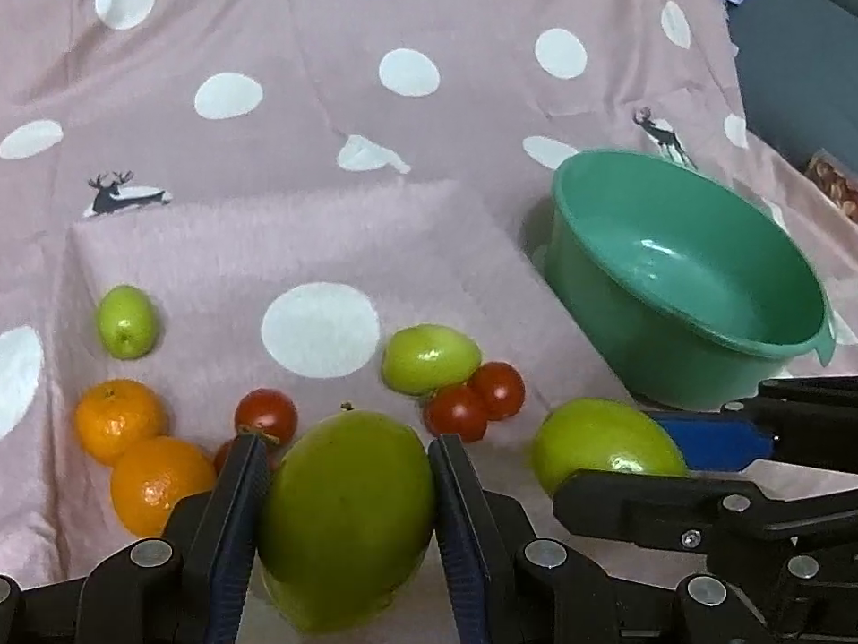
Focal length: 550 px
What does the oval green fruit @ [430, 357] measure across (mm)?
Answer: About 35 mm, judging by the image.
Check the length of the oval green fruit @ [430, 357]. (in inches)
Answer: around 1.9 in
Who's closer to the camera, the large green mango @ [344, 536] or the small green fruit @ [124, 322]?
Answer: The large green mango is closer to the camera.
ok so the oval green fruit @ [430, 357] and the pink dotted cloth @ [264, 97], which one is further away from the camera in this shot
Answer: The pink dotted cloth is deeper.
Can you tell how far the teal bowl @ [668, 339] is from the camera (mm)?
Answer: That's 243 mm.
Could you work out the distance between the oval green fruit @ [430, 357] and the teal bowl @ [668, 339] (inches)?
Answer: Around 4.8 in, point to point.
